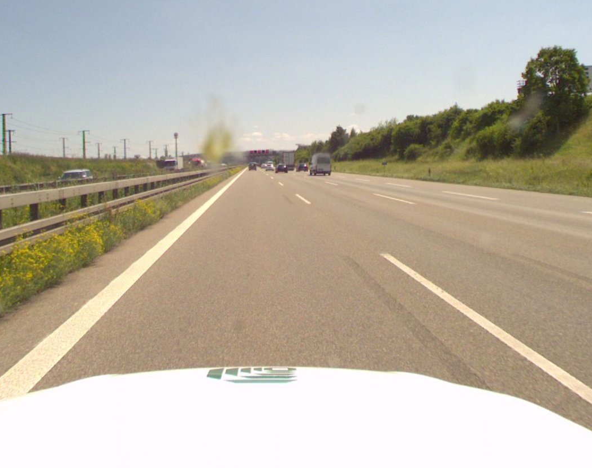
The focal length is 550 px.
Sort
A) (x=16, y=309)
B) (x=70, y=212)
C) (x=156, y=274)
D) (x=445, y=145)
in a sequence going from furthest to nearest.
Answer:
(x=445, y=145) → (x=70, y=212) → (x=156, y=274) → (x=16, y=309)

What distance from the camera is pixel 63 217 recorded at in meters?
8.70

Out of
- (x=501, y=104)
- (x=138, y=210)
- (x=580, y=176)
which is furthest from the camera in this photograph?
(x=501, y=104)

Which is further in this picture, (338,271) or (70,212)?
(70,212)

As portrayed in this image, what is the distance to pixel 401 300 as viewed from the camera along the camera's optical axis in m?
6.41

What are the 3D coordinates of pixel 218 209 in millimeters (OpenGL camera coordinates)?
(-2775, 879, -18802)

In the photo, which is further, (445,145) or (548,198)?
(445,145)

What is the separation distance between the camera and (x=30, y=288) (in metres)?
5.99

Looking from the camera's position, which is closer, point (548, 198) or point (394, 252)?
point (394, 252)

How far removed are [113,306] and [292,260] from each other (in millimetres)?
3355

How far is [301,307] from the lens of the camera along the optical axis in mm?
6025

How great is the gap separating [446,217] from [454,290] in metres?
8.91

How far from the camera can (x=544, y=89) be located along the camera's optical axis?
49164mm

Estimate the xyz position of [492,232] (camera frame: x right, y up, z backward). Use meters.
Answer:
(4.06, 0.08, -12.15)

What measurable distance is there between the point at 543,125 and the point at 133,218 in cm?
4845

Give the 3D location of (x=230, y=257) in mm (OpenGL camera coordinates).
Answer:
(-1121, -363, -9050)

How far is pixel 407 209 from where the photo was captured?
18.1m

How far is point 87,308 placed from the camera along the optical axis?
5.85 meters

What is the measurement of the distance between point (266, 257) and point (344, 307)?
3.22 m

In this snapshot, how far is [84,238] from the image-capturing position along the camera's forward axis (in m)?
8.65

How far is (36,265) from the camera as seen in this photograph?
20.8ft

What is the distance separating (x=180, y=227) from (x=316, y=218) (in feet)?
13.3

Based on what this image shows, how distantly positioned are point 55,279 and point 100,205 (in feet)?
14.2
